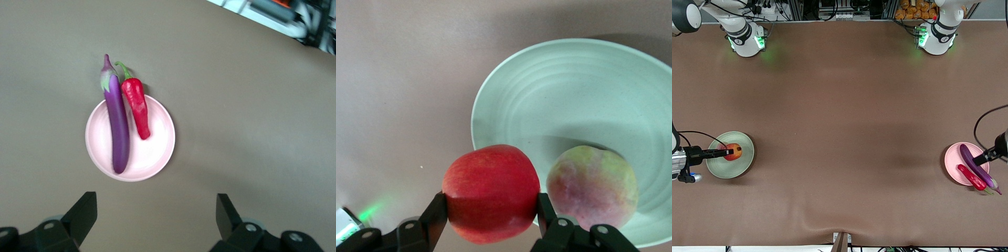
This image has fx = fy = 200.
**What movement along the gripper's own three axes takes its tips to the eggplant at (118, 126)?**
left: 9.6 cm, up: 4.3 cm, forward: 25.9 cm

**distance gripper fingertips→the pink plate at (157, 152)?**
30.0 cm

